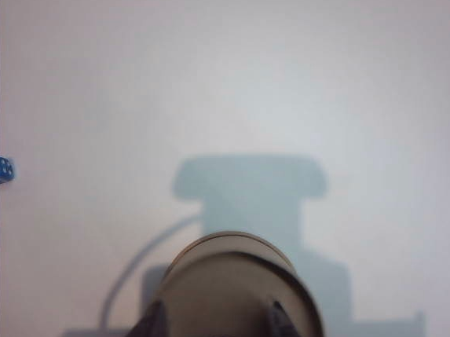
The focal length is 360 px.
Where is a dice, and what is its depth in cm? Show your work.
Location: (4, 166)
Endpoints: (5, 158), (5, 181)
Size in pixels = 181 − 158 = 23 px
True size ≈ 1.3 cm
Depth = focal length × true size ÷ size in pixels = 360 × 1.3 ÷ 23 = 20.3 cm
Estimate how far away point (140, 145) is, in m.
0.208
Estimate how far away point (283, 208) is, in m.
0.206
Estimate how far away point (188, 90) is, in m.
0.218
